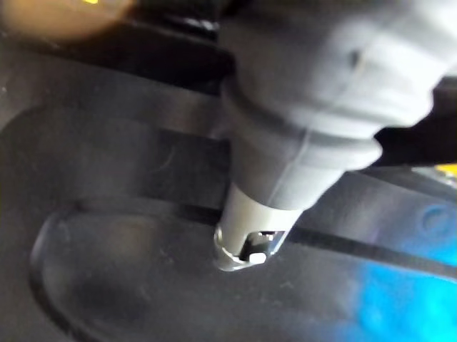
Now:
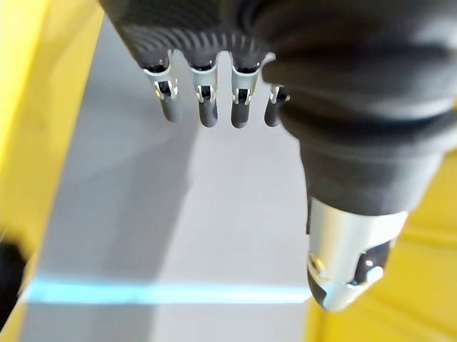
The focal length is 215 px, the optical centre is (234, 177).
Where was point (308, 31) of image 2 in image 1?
on the gripper
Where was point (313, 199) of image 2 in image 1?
on the gripper
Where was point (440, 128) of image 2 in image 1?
on the gripper
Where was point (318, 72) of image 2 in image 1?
on the gripper
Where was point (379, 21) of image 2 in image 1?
on the gripper
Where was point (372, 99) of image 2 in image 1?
on the gripper
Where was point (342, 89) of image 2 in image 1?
on the gripper
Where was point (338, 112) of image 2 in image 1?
on the gripper
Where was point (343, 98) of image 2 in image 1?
on the gripper
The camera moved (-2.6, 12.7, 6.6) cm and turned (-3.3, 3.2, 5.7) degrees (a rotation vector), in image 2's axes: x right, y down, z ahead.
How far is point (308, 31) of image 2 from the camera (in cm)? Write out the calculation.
Match in image 1: it moves with the camera, so can't triangulate
Depth ≈ 5.0 cm
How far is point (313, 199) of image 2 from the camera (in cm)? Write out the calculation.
Match in image 1: it moves with the camera, so can't triangulate
Depth ≈ 9.6 cm
